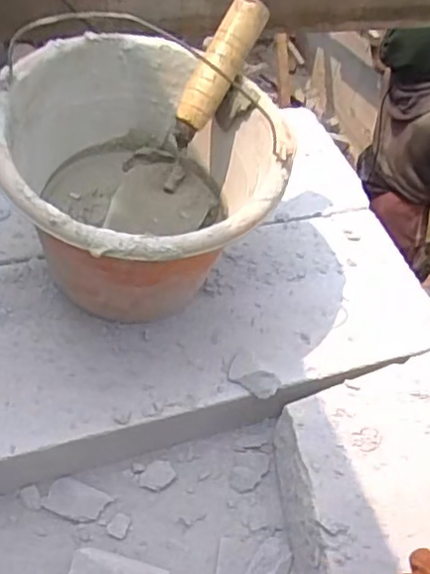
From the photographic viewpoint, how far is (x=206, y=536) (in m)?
0.550

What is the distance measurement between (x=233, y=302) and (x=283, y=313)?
5.3 cm

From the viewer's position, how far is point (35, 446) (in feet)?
1.672

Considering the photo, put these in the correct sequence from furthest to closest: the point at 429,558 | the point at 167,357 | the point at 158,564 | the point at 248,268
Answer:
the point at 248,268 > the point at 167,357 > the point at 158,564 > the point at 429,558

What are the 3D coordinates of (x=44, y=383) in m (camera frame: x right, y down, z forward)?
(-0.149, 0.085, 0.546)

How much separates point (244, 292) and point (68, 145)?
226mm

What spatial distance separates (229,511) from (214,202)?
0.956ft

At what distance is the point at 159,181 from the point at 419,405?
0.324 metres

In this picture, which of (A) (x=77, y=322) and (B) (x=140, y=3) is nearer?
(A) (x=77, y=322)

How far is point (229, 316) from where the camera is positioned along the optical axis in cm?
62.8

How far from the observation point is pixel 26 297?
1.960 feet

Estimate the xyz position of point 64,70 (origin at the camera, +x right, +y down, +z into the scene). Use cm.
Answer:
(-13.2, -19.0, 56.4)

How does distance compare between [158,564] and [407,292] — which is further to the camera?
[407,292]

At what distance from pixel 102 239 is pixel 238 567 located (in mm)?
306

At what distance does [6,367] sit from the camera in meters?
0.548

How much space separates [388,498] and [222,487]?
152 millimetres

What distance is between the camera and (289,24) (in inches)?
48.90

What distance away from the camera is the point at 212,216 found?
0.610 meters

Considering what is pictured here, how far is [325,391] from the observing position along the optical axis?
1.906ft

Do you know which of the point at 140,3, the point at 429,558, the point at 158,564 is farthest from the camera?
the point at 140,3

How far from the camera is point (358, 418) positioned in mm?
568

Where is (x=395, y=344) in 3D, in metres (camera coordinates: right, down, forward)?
(0.185, 0.059, 0.641)

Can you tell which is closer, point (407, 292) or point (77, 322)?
point (77, 322)
